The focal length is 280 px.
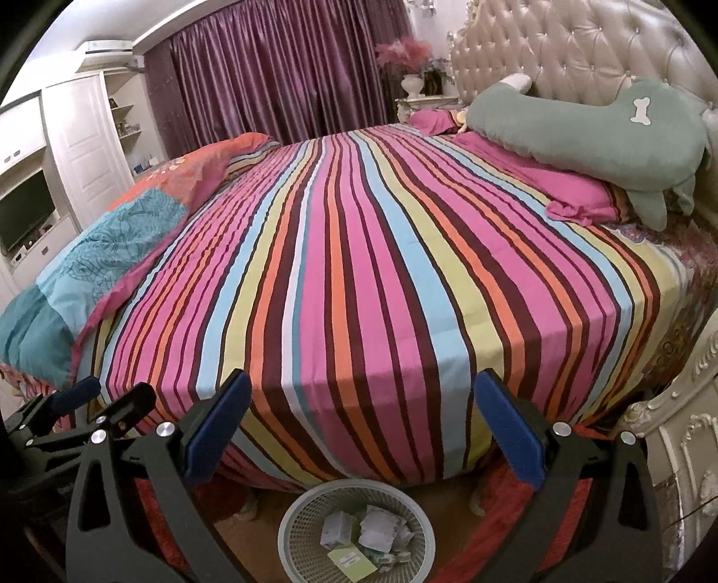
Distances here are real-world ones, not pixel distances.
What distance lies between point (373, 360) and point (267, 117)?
2.99 metres

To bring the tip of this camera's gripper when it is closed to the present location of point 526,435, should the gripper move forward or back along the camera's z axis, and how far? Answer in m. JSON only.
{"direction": "back", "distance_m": 0.062}

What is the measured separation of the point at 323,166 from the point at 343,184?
24.5cm

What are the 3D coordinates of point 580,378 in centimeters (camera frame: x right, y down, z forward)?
(28.7, 11.4, 27.1)

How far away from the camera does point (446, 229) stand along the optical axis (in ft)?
1.33

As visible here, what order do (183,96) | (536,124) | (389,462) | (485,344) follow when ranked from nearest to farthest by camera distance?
(485,344), (389,462), (536,124), (183,96)

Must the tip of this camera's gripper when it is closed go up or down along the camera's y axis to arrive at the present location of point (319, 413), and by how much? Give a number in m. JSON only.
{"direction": "down", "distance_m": 0.089}

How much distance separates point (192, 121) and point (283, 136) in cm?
113.4

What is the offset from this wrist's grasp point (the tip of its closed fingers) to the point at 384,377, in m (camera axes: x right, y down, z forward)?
(0.018, 0.044, 0.126)

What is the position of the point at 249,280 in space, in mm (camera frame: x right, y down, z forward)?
(-175, -20, 395)

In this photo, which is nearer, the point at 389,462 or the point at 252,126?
the point at 389,462

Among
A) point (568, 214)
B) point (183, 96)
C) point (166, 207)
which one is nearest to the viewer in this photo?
point (568, 214)

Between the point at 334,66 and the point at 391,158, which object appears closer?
the point at 391,158

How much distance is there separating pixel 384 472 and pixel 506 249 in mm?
375

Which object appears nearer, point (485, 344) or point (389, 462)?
point (485, 344)

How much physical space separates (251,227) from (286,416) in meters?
0.43

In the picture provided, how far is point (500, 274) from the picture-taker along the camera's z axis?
309 mm

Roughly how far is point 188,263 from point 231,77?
2833 millimetres

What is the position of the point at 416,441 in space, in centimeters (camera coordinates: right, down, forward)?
(6.4, 18.5, 30.4)

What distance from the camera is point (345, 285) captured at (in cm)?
34.4

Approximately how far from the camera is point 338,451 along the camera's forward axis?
0.31 m

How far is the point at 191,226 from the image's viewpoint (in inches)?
26.40

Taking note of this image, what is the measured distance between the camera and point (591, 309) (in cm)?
24.4

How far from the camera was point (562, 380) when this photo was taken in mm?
267

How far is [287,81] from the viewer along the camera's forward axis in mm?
2114

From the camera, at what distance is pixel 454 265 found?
338 millimetres

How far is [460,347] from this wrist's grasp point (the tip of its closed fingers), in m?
0.16
